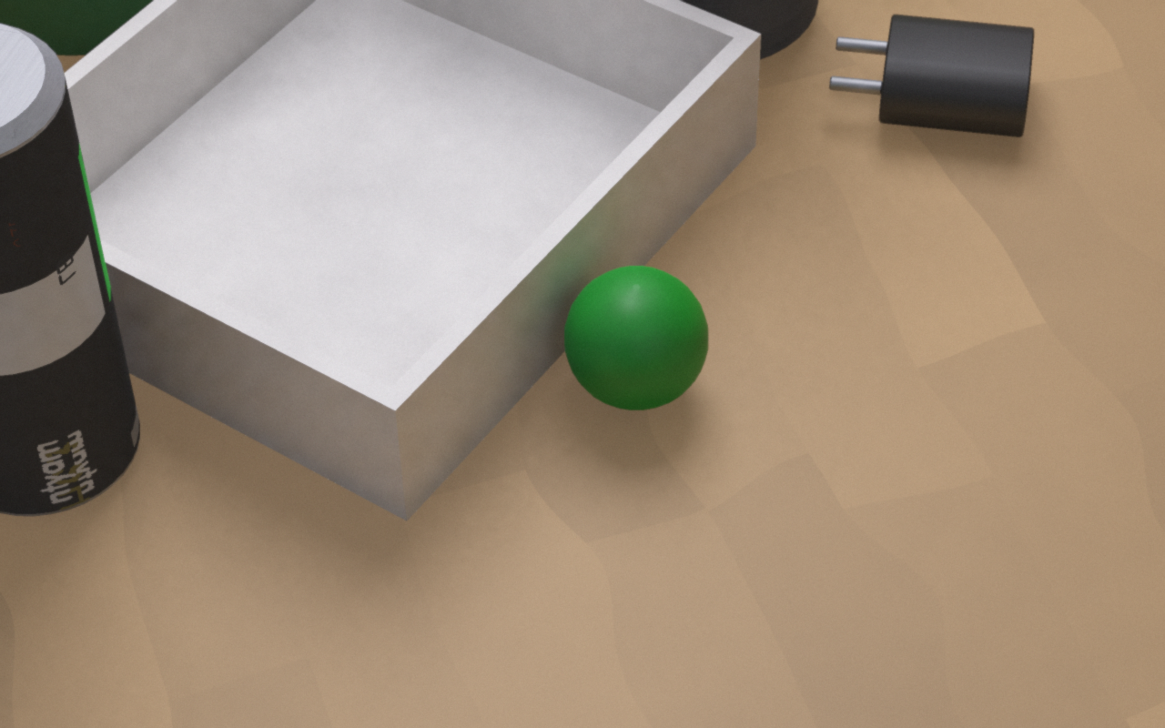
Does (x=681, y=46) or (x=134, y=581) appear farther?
(x=681, y=46)

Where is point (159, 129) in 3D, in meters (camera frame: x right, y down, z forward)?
(-0.130, -0.072, 0.784)

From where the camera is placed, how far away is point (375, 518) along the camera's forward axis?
0.683 meters

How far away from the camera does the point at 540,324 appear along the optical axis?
2.303ft

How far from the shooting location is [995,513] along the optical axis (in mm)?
680

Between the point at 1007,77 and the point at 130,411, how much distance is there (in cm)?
28.0

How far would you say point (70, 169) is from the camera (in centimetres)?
61.5

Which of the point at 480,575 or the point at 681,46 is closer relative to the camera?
the point at 480,575

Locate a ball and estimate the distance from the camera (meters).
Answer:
(636, 338), 0.679 meters

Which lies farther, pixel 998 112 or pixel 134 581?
pixel 998 112

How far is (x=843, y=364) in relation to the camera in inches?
28.28

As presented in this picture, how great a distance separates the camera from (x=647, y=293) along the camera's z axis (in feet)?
2.242

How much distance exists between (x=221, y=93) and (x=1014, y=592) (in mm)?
300

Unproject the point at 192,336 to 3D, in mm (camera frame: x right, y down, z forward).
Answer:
(-105, -7, 686)

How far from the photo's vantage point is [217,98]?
2.611 feet

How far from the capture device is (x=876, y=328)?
28.65 inches

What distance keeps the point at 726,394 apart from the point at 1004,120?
133 mm

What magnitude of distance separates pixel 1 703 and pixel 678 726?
17.1 cm
